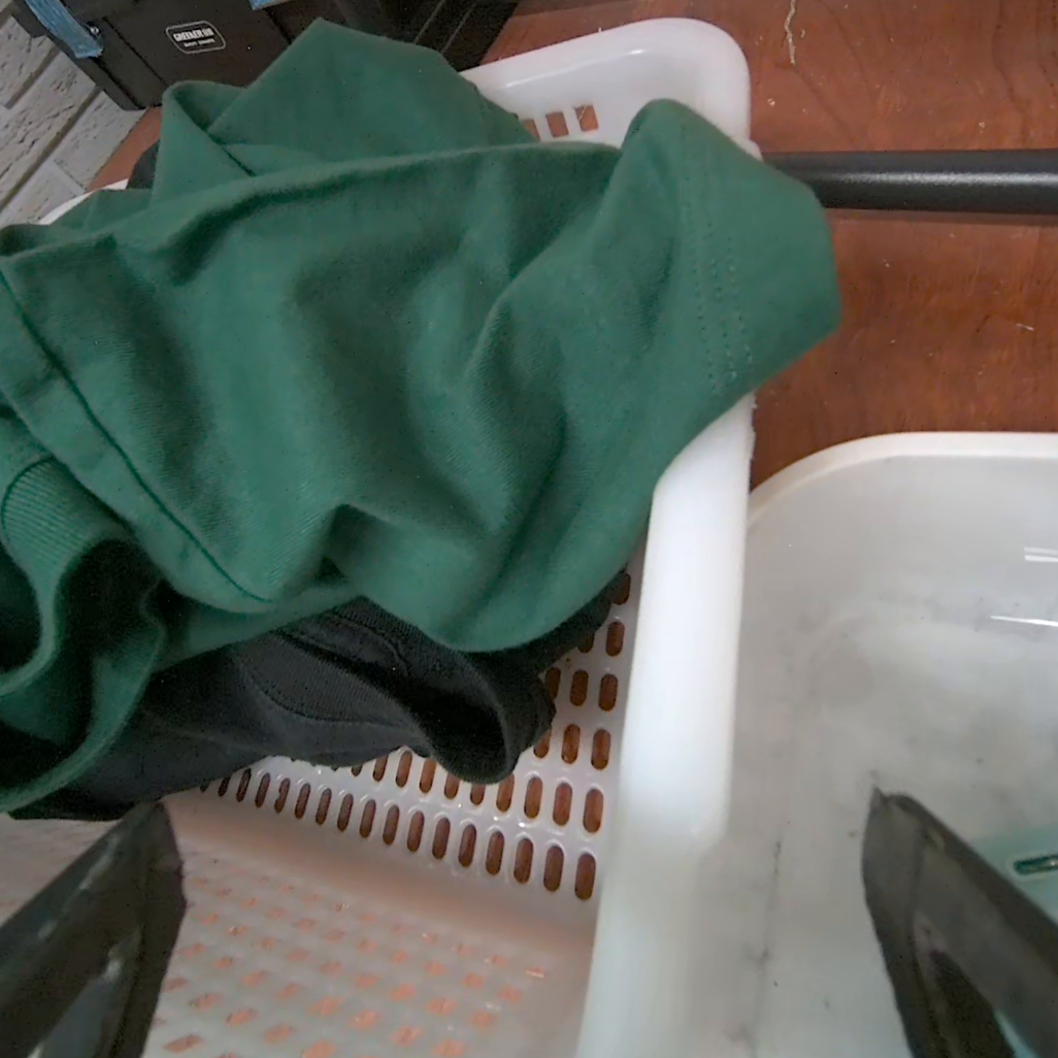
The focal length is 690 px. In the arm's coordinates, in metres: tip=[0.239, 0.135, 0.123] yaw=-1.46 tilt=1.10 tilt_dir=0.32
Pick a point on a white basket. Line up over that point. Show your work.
White basket: at (421, 922)
Going straight down, the gripper lands at: (696, 894)
Gap right in the image ~ -0.074 m
Gap up in the image ~ -0.006 m
Image right, in the arm's axes = (cos(yaw), sin(yaw)) = (cos(-1.46), sin(-1.46)) = (0.111, -0.994)
Image up, in the arm's axes = (-sin(yaw), cos(yaw)) = (0.994, 0.111)
Move = gap right * image right + gap up * image up = -0.074 * (0.111, -0.994) + (-0.006) * (0.994, 0.111) = (-0.014, 0.073) m
Target = tip + move = (0.239, 0.135) + (-0.014, 0.073) = (0.225, 0.208) m
Distance to move = sqrt((-0.014)**2 + 0.073**2) = 0.074 m
Lined up already (within 0.02 m)? 0.074 >= 0.02, so no
